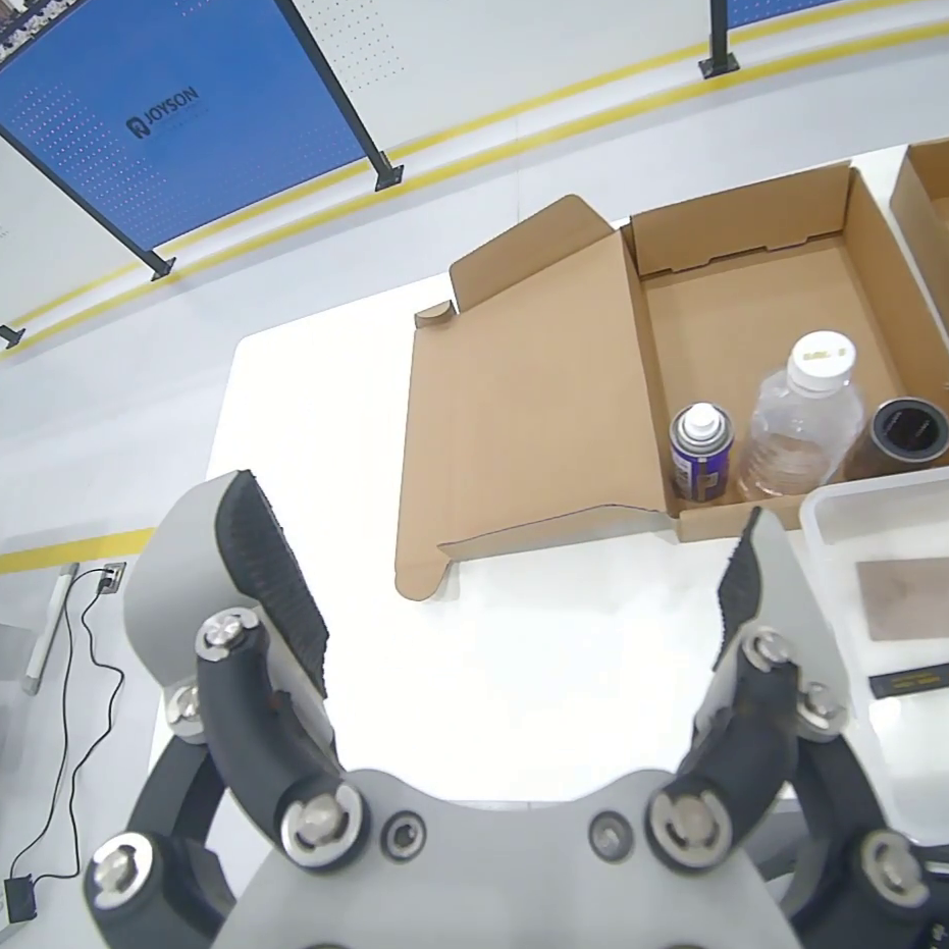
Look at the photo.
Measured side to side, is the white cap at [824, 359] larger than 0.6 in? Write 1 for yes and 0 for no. 1
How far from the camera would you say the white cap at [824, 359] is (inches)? Around 9.8 in.
